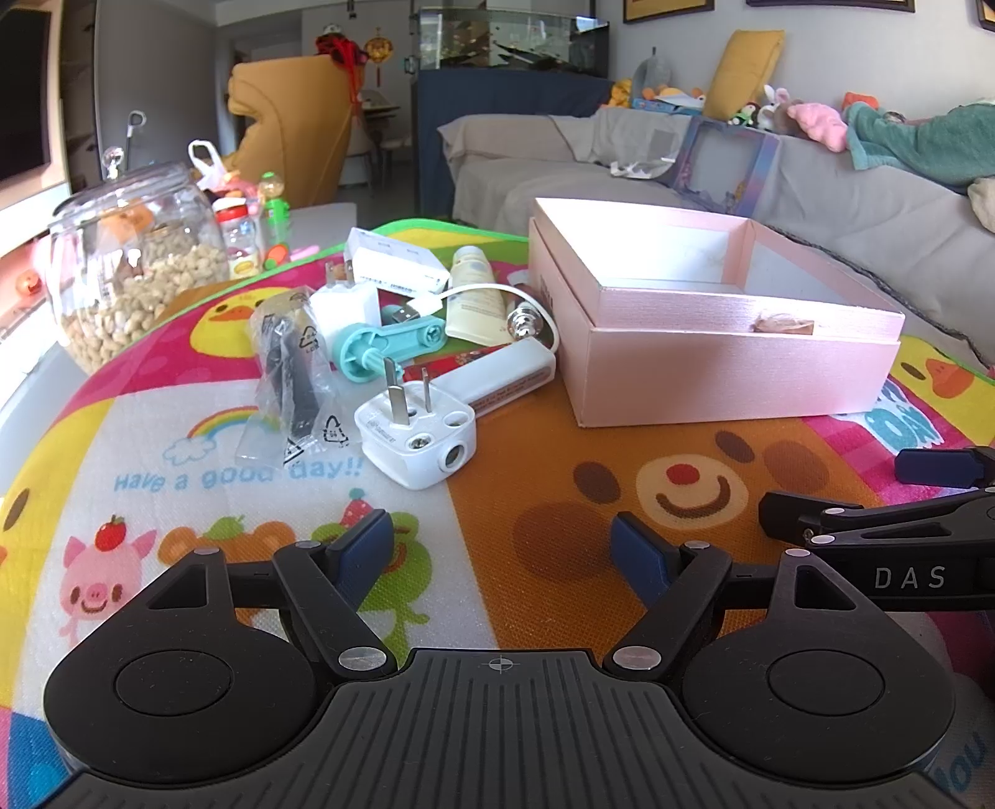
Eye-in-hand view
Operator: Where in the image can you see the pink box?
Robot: (716, 368)
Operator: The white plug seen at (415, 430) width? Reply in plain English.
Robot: The breadth of the white plug seen at (415, 430) is about 1.9 inches.
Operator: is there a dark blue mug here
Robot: no
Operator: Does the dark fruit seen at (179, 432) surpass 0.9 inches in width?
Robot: I'd need a view that shows the dark fruit, and this one doesn't.
